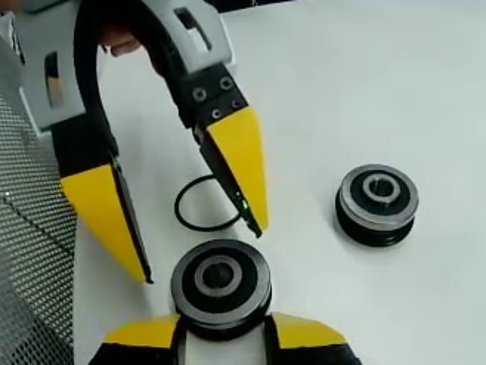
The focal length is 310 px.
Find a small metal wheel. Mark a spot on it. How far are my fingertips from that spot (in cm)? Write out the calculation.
Where the fingertips would meet: pixel (224, 312), depth ≈ 12.5 cm
Small metal wheel: pixel (220, 278), depth ≈ 12.0 cm
Forward = object depth - fingertip depth = 12.0 - 12.5 = -0.5 cm
Right of the fingertips ≈ -0.2 cm
Down from the fingertips ≈ -1.8 cm
Total distance = √(forward² + right² + down²) = √((-0.5)² + (-0.2)² + (-1.8)²) = 1.9 cm
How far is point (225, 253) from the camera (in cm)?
13.0
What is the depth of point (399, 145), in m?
0.184
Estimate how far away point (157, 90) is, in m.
0.315
